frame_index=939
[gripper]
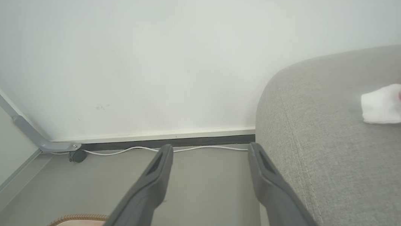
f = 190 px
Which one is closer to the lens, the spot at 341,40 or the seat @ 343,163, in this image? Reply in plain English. The seat @ 343,163 is nearer the lens.
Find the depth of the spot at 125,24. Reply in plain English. Roughly 53.1 centimeters from the viewpoint.
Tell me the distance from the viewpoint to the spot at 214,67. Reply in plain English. I'd say 56.6 centimeters.
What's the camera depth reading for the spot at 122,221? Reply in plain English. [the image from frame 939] It's 6.0 centimeters away.
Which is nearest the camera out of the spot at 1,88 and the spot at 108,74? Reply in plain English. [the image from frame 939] I'd say the spot at 108,74.
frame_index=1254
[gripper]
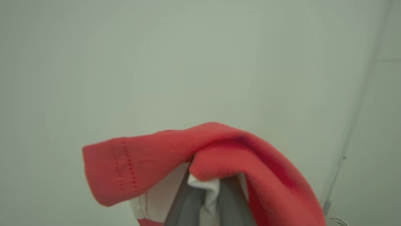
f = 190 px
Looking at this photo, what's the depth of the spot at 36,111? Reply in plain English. The camera is 36.2 centimeters from the spot at 36,111.
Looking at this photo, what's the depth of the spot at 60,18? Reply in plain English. Depth: 35.0 centimeters.
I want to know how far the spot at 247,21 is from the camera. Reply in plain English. 50.1 centimeters, roughly.
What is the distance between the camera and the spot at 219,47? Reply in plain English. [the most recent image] Its depth is about 48.3 centimeters.
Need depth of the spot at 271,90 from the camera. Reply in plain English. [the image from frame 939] The spot at 271,90 sits about 35.6 centimeters away.
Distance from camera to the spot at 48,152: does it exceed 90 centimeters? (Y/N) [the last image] N.
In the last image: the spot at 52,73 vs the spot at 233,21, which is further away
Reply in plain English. The spot at 233,21 sits farther back.
